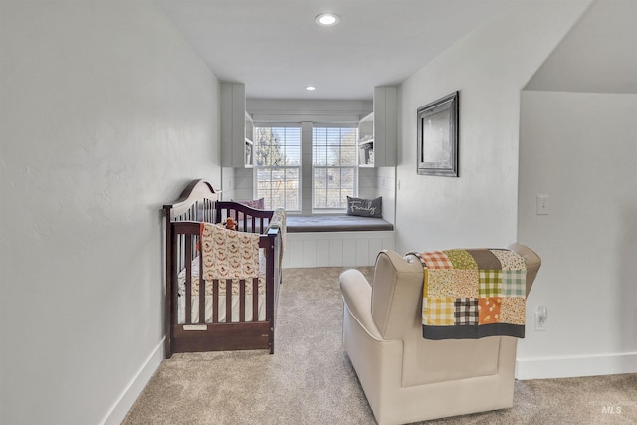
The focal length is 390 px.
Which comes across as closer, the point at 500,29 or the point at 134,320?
the point at 134,320

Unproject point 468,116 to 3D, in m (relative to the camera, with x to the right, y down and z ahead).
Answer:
(1.12, -0.72, 2.96)

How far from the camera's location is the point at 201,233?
2512mm

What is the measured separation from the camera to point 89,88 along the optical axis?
1.63 meters

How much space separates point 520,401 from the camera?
2.10 metres

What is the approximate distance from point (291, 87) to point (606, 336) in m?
3.99

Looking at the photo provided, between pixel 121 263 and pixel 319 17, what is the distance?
6.51ft

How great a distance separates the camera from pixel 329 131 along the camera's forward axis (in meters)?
5.93

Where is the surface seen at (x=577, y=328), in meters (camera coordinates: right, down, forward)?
(1.58, 0.71, 2.40)

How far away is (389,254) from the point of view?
1.72m

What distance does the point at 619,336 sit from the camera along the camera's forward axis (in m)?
2.43

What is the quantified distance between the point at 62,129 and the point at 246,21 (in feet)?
5.61

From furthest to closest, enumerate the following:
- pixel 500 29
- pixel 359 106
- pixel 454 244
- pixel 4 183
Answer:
pixel 359 106 → pixel 454 244 → pixel 500 29 → pixel 4 183

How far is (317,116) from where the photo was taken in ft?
19.0

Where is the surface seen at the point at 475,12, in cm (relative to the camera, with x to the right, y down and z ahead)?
(102, -130, 256)

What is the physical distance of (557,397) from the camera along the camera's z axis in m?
2.15

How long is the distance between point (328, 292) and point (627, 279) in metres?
2.46

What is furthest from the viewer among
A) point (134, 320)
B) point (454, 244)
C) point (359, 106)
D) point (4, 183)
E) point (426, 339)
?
point (359, 106)

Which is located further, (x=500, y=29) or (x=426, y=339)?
(x=500, y=29)

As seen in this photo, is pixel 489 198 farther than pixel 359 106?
No

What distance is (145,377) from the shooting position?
227cm

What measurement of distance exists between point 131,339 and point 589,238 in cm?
268

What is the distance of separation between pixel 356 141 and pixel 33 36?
496 cm
